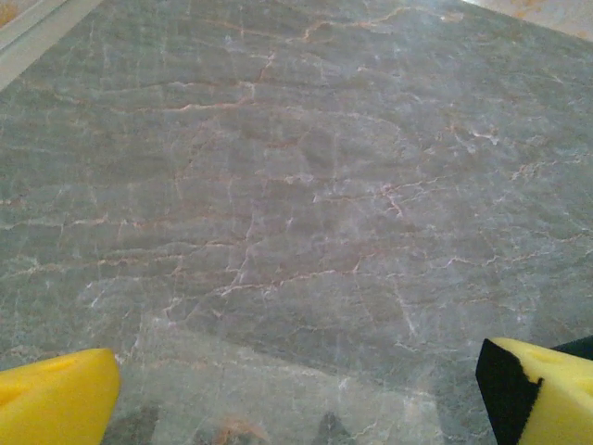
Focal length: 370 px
Operator: How far away from the viewer does the spot at pixel column 186, row 346 sit? (Unit: centimetres) Number only.
Robot: 14.6
Operator: Depth to the spot at pixel column 289, row 273, please. (Unit: centimetres) Number only.
Robot: 17.2
Operator: How far away does the spot at pixel column 339, row 283 sit from the point where this was shot? (Unit: centimetres) Number only.
Robot: 17.3
